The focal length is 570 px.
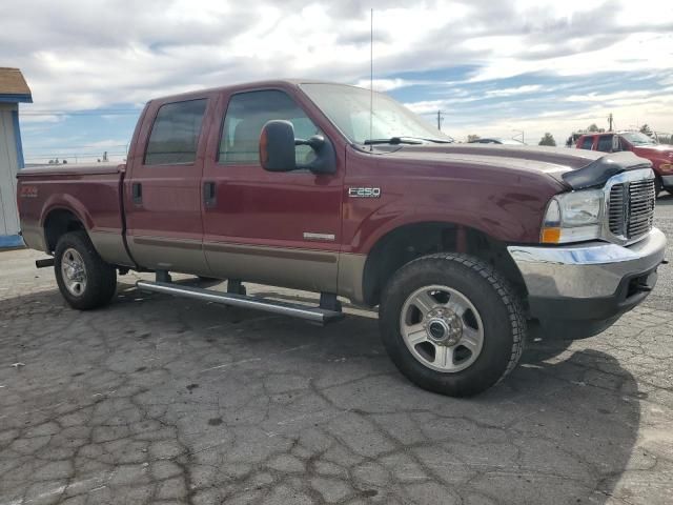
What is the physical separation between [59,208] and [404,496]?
4921 mm

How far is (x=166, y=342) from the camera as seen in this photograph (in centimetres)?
471

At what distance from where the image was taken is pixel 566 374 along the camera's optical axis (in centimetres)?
378

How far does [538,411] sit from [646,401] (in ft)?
2.19

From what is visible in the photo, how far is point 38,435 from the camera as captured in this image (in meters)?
3.15

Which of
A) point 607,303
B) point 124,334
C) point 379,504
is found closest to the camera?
point 379,504

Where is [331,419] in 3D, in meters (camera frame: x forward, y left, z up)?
(3.20, 0.03, -0.94)

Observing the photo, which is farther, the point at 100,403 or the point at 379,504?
the point at 100,403

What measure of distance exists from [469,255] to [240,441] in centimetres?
174

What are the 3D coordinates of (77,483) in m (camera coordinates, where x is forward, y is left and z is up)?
(2.63, 1.20, -1.07)

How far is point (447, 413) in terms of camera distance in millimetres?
3213

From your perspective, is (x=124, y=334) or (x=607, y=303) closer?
(x=607, y=303)

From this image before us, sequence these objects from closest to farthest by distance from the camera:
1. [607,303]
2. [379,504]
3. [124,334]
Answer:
[379,504], [607,303], [124,334]

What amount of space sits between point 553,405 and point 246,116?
9.83 ft

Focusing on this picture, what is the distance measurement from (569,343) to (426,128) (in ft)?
6.74

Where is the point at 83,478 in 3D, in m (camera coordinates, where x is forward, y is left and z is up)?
(2.67, 1.19, -1.06)

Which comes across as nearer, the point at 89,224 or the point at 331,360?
the point at 331,360

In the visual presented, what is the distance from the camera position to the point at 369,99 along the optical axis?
4.67m

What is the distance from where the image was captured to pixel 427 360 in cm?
348

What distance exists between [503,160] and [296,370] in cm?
197

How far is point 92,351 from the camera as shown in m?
4.54

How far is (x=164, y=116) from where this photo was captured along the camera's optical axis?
16.7 ft

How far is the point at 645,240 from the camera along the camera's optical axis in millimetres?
3527
